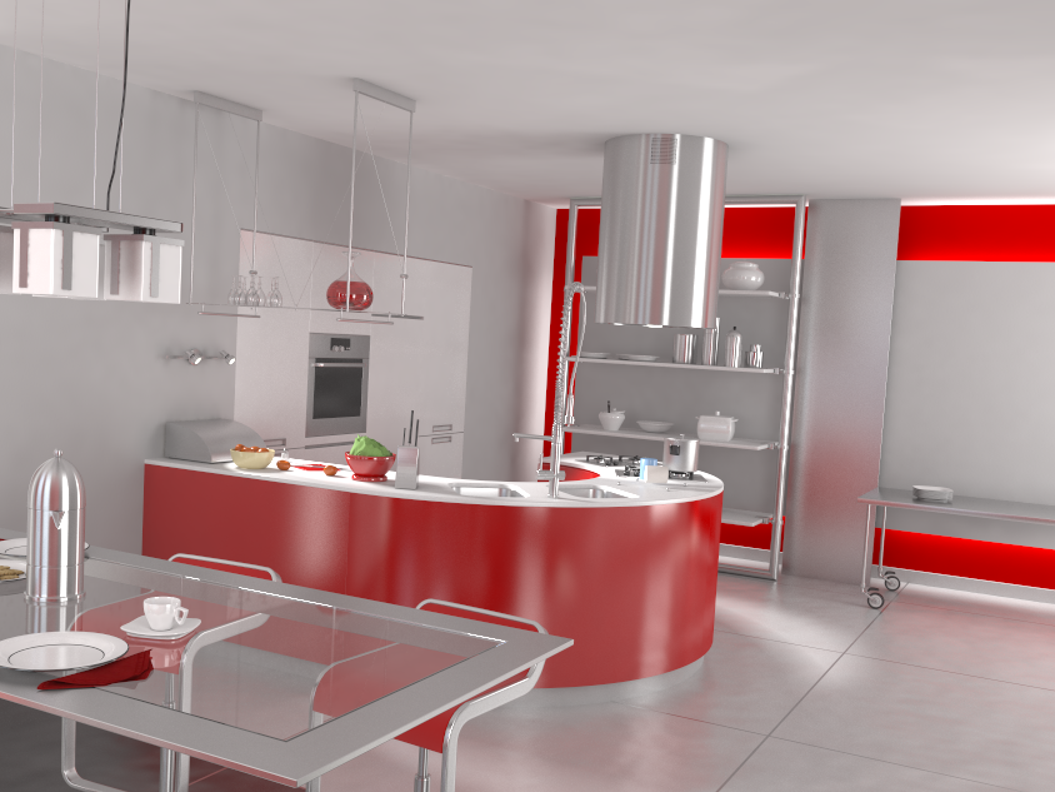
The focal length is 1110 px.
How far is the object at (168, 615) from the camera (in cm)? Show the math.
Opposite edges: (144, 612), (188, 612)
True span ≈ 7.6 cm
Apparent span = 188 − 144 = 44 px
Distance from the camera = focal length × true span ÷ apparent span = 1110 × 7.6 ÷ 44 = 191.7 cm
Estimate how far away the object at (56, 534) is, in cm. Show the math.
Opposite edges: (58, 450), (54, 599)
True span ≈ 28.9 cm
Apparent span = √((58 − 54)² + (599 − 450)²) = 149 px
Distance from the camera = focal length × true span ÷ apparent span = 1110 × 28.9 ÷ 149 = 215.3 cm
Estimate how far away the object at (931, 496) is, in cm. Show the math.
Opposite edges: (914, 497), (952, 496)
True span ≈ 23.6 cm
Apparent span = √((952 − 914)² + (497 − 496)²) = 38 px
Distance from the camera = focal length × true span ÷ apparent span = 1110 × 23.6 ÷ 38 = 689.4 cm
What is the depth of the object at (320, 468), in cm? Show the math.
Opposite edges: (291, 466), (342, 469)
True span ≈ 24.5 cm
Apparent span = √((342 − 291)² + (469 − 466)²) = 51 px
Distance from the camera = focal length × true span ÷ apparent span = 1110 × 24.5 ÷ 51 = 533.2 cm
